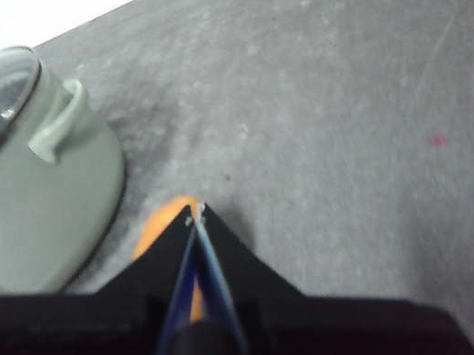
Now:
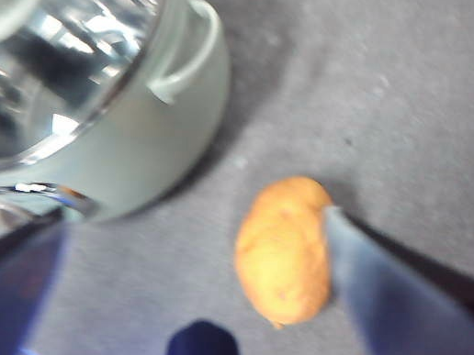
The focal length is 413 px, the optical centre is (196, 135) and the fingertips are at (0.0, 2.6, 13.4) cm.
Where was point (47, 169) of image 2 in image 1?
out of view
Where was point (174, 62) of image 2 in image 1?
[47, 124]
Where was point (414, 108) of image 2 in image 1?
[270, 136]
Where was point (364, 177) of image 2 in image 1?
[244, 198]
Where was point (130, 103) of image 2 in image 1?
[8, 160]
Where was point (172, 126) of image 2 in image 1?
[60, 186]
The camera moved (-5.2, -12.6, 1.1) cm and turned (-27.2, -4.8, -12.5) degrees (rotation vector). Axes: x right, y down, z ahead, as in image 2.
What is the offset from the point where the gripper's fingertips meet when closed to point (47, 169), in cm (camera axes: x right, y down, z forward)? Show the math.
Same point in image 1: out of view, so can't triangulate
Estimated depth ≈ 27.2 cm
Right of the camera = (x - centre x) * depth / focal length = (47 - 196) * 27.2 / 413 = -9.8 cm
Down from the camera = (y - centre y) * depth / focal length = (169 - 135) * 27.2 / 413 = 2.2 cm
From the fingertips = (right, down, depth) - fingertips = (-9.8, 2.2, 27.2) - (0.0, 2.6, 13.4) = (-9.8, -0.4, 13.8) cm
Would closing now pinch that exact spot? no
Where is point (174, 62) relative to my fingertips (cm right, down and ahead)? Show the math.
Same point in image 1: (47, 124)
Lens distortion: small
With the camera's turn undone = (47, 124) rotated by (27.2, 4.8, 12.5) degrees = (95, -121)
Disparity in y = -121 - 62 = -183 px
Pixels from centre = -121 - 135 = -256 px
Depth = (focal length * move down - pixels from centre * move ahead) / disparity = (413 * (-12.6) - (-256) * 1.1) / (-183) = (-5203.8 - (-281.6)) / (-183) = -4922.2 / (-183) = 26.9 cm
Right of the camera = (x - centre x) * depth / focal length = (174 - 196) * 26.9 / 413 = -1.4 cm
Down from the camera = (y - centre y) * depth / focal length = (62 - 135) * 26.9 / 413 = -4.8 cm
From the fingertips = (right, down, depth) - fingertips = (-1.4, -4.8, 26.9) - (0.0, 2.6, 13.4) = (-1.4, -7.4, 13.5) cm
Would closing now pinch that exact spot? no
